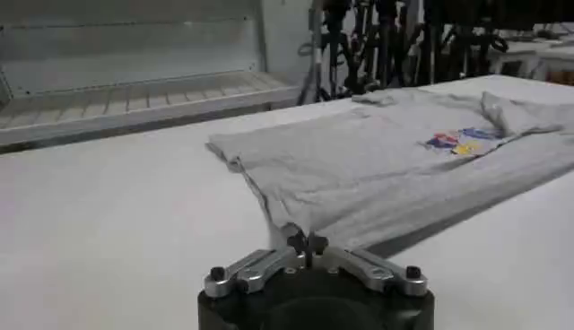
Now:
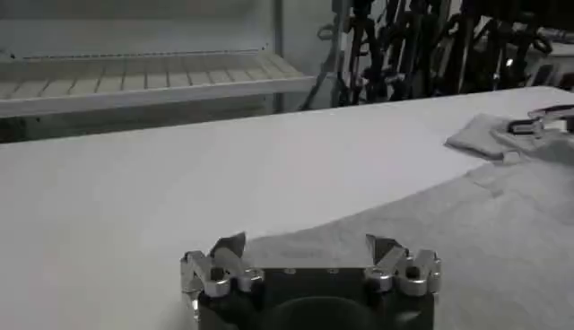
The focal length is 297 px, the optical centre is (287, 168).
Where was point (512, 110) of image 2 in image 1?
[463, 94]
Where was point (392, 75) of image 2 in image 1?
[369, 82]
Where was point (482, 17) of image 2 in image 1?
[446, 25]
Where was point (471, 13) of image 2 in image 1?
[434, 22]
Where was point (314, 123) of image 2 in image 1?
[295, 115]
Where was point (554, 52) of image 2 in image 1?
[513, 50]
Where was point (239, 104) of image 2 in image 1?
hidden
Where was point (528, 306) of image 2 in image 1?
[448, 207]
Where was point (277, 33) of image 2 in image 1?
[262, 53]
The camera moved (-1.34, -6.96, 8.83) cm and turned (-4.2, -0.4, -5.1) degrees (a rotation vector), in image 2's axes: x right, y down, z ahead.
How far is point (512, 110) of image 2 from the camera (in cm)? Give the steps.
In image 1: (463, 94)
Lens distortion: small
Without the rotation = (463, 94) rotated by (4.2, 0.4, 5.1) degrees = (476, 87)
Parallax in x = 476 - 512 = -36 px
Pixels from centre = 476 - 287 = 189 px
Depth = (focal length · move right - pixels from centre · move ahead) / parallax = (297 · (-1.34) - 189 · 8.83) / (-36) = (-397.98 - 1668.87) / (-36) = -2066.85 / (-36) = 57.4 cm
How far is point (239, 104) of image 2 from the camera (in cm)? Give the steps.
In image 1: hidden, so can't triangulate
Depth by eye ≈ 124.2 cm
